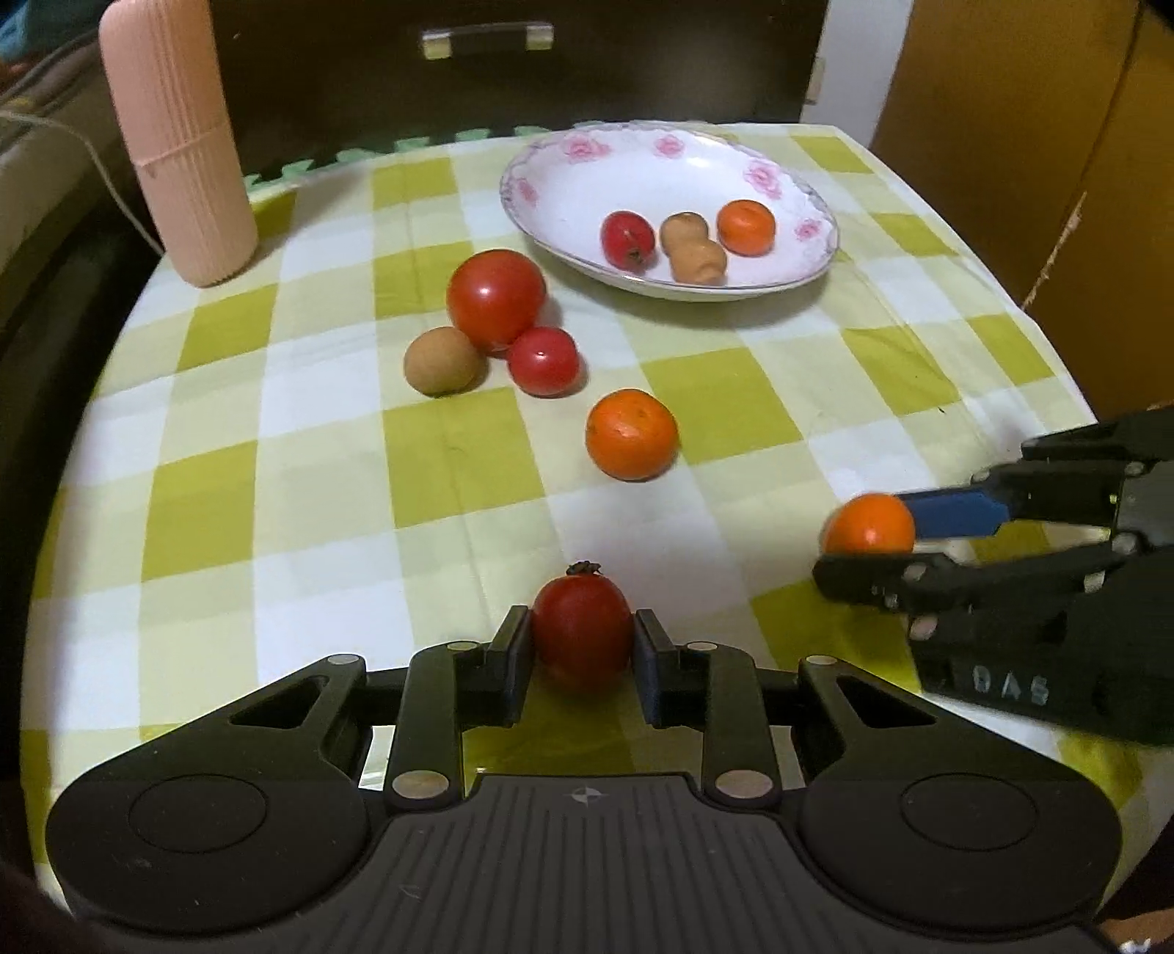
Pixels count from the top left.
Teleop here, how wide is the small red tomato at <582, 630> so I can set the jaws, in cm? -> 2.8 cm
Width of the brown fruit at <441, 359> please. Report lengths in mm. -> 29 mm
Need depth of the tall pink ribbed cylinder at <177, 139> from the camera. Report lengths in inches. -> 6.7 in
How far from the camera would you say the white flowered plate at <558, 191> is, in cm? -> 28.4 cm
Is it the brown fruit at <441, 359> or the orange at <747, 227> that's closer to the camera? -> the brown fruit
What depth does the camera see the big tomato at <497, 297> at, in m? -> 0.205 m
